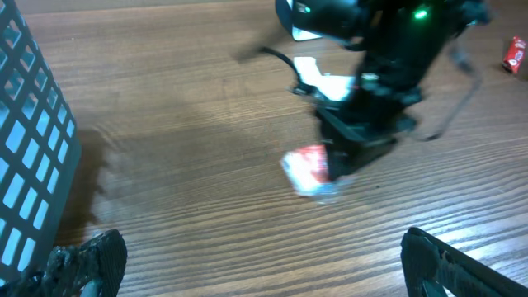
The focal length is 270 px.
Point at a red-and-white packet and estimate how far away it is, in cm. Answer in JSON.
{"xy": [303, 162], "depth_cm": 35.7}
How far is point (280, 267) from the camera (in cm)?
27.6
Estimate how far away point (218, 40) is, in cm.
51.9
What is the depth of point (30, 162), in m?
0.227
